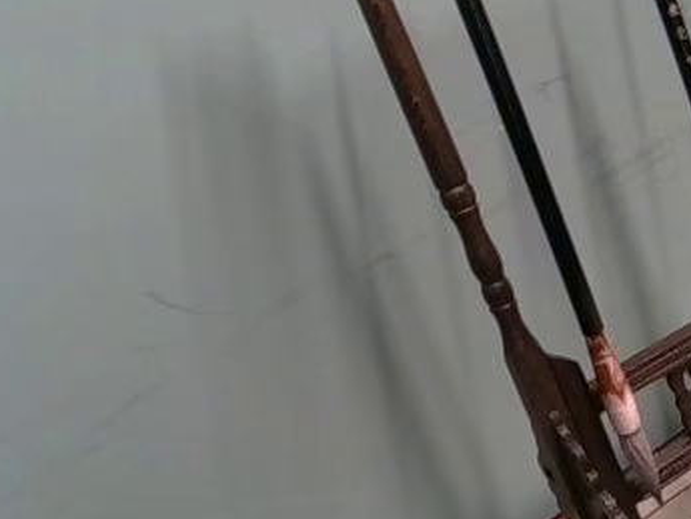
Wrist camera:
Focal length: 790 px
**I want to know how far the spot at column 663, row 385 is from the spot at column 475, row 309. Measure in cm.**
They're about 8.6 cm apart.

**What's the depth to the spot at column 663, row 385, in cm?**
It's about 28.9 cm away.

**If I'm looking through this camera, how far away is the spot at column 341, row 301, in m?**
0.336 m from the camera.

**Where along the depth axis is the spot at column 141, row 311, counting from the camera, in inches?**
12.7 in or so.

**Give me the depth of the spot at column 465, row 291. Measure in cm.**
That's 33.7 cm.

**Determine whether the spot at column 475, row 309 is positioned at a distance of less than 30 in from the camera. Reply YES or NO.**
YES

